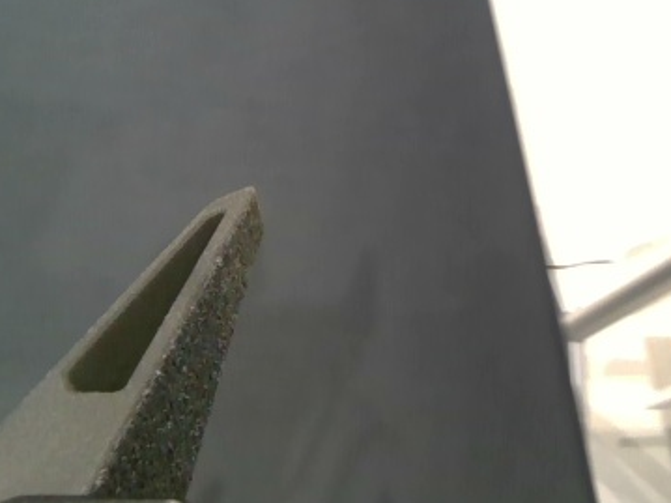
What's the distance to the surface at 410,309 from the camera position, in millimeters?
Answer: 423 millimeters
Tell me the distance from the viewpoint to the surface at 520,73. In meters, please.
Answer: 0.541 meters
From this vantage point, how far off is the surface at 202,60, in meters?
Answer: 0.472 meters
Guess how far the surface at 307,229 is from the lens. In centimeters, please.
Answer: 43.2 centimeters
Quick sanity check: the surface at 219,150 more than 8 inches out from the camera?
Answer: yes
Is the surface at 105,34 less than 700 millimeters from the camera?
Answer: yes
